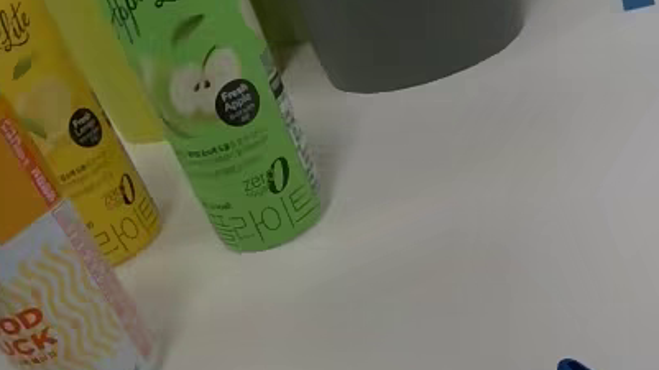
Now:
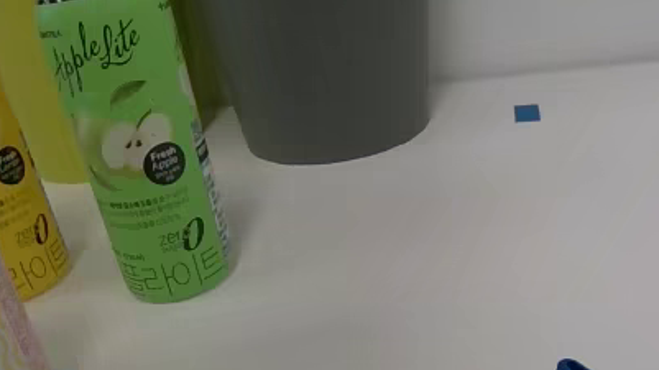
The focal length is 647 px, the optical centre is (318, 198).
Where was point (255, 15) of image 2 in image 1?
out of view
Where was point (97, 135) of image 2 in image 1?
[163, 81]
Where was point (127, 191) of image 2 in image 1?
[202, 137]
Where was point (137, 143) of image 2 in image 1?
[205, 84]
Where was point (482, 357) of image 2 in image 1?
[617, 276]
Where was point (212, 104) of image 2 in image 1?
[288, 42]
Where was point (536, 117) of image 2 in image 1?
[648, 2]
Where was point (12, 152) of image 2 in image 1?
[86, 113]
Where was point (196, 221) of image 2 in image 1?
[279, 161]
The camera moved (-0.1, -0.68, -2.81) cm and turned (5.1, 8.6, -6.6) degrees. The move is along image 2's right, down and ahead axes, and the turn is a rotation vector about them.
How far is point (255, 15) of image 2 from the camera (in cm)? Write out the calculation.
Match in image 1: out of view, so can't triangulate
Depth by eye ≈ 43.8 cm
